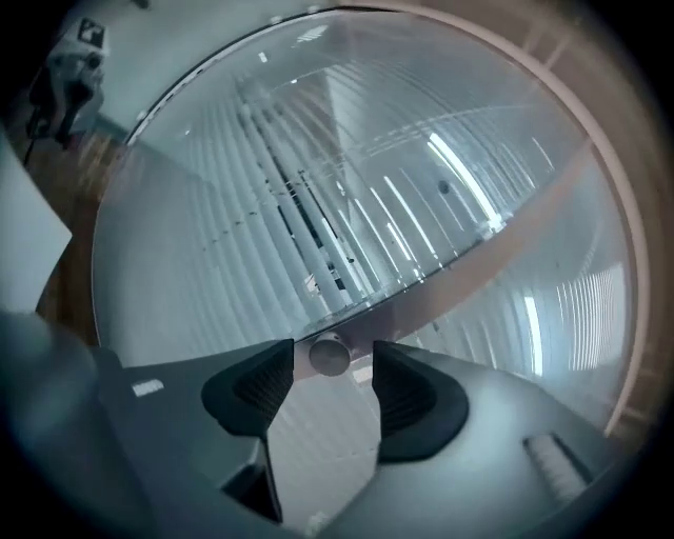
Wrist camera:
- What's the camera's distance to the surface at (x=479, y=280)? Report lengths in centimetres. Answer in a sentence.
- As far as I can tell, the surface at (x=479, y=280) is 10.1 cm from the camera.
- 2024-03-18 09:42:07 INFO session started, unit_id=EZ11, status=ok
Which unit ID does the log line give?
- EZ11
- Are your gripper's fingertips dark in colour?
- Yes, they're black.
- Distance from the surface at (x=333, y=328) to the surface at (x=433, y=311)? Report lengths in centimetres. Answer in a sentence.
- From the surface at (x=433, y=311) to the surface at (x=333, y=328) it is 7.6 cm.
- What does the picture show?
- A close-up fisheye view from my gripper, with its two dark fingers around a small round grey knob in front of a big, shiny surface full of striped reflections.
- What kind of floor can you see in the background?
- The floor at the left looks like brown wood.
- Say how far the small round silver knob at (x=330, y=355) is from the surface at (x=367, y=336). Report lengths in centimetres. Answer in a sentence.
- The 3D distance between the small round silver knob at (x=330, y=355) and the surface at (x=367, y=336) comes to 3.0 cm.
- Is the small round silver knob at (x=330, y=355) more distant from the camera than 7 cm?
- Yes.
